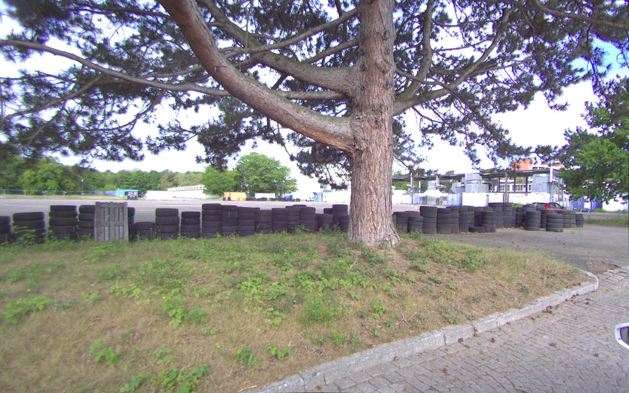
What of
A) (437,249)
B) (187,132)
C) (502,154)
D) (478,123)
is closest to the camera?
(437,249)

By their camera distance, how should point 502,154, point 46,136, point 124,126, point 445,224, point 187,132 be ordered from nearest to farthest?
point 46,136 → point 124,126 → point 187,132 → point 502,154 → point 445,224

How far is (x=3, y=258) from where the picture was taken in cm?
551

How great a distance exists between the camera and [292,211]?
1249 cm

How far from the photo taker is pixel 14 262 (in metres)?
5.16

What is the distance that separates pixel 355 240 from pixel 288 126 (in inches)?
105

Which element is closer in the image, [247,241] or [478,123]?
[247,241]

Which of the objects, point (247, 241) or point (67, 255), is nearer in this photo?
point (67, 255)

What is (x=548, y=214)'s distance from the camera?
15565mm

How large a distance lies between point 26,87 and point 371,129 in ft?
22.8

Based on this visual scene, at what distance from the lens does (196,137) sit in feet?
29.2

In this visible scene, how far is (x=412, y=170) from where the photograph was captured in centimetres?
1050

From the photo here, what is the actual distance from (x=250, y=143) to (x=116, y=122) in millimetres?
4499

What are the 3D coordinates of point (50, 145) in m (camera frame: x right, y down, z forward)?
(-5.85, -1.12, 7.08)

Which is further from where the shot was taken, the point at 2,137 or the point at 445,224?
the point at 445,224

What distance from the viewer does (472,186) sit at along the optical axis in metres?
66.3

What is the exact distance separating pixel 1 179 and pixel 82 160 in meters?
1.39

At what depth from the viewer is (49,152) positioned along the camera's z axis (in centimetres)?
711

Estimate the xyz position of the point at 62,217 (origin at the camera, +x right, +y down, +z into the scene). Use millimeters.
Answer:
(-6676, 463, 8445)

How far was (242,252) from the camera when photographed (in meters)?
6.78

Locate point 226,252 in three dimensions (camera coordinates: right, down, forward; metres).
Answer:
(-1.93, 1.11, 6.92)

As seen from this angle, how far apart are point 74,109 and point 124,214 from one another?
10.5ft

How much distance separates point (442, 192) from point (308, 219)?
6708cm
